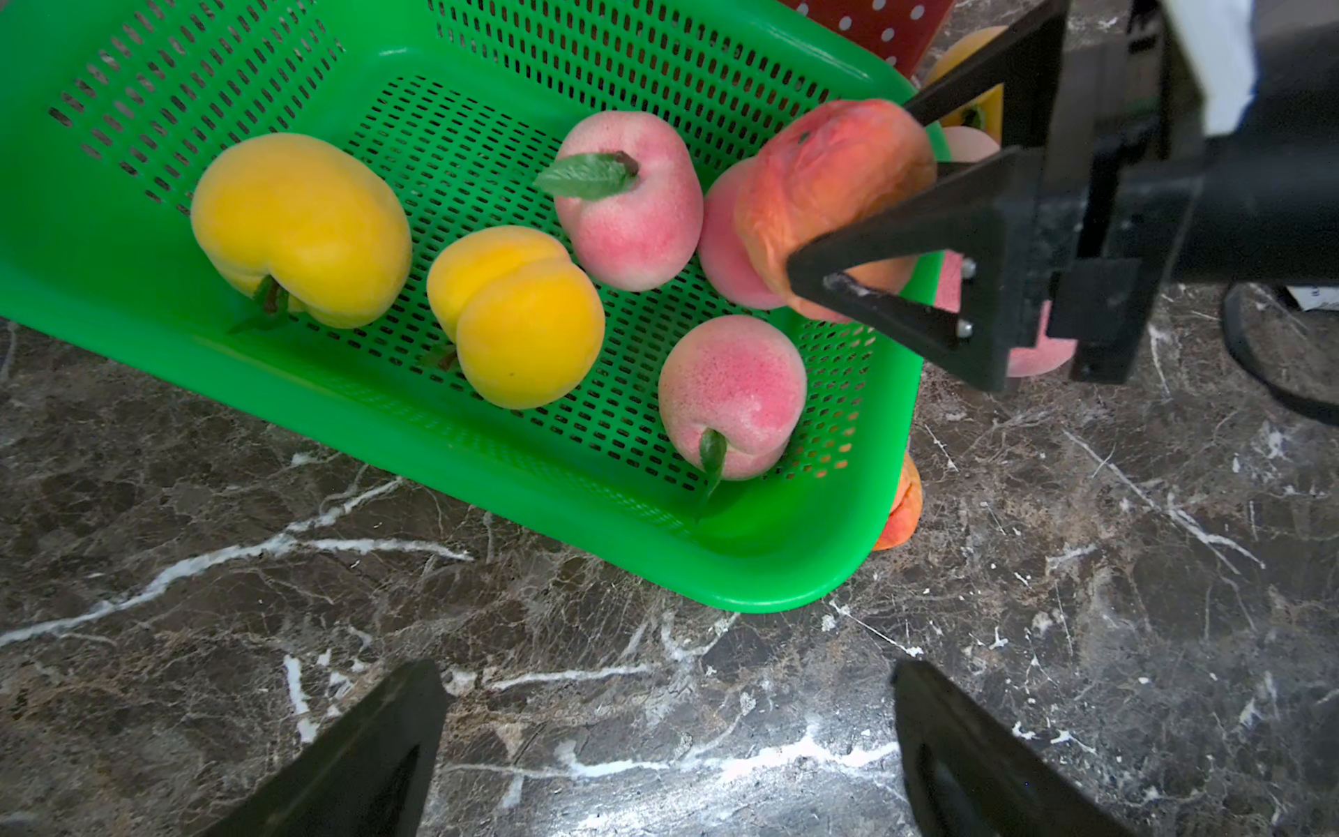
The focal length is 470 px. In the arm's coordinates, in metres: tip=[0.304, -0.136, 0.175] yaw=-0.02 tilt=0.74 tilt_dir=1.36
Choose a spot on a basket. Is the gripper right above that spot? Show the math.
Basket: pixel (653, 551)
Spot straight below the gripper: (610, 599)
Gap right in the image ~ 0.009 m
Gap up in the image ~ 0.024 m
Image right, in the arm's axes = (cos(yaw), sin(yaw)) = (cos(-0.02), sin(-0.02)) = (1.000, -0.020)
Image up, in the arm's axes = (-sin(yaw), cos(yaw)) = (0.020, 1.000)
Move = gap right * image right + gap up * image up = 0.009 * (1.000, -0.020) + 0.024 * (0.020, 1.000) = (0.009, 0.024) m
Target = tip + move = (0.304, -0.136) + (0.009, 0.024) = (0.313, -0.112) m
Distance to move = sqrt(0.009**2 + 0.024**2) = 0.026 m
Lined up (within 0.02 m)? 0.026 >= 0.02, so no
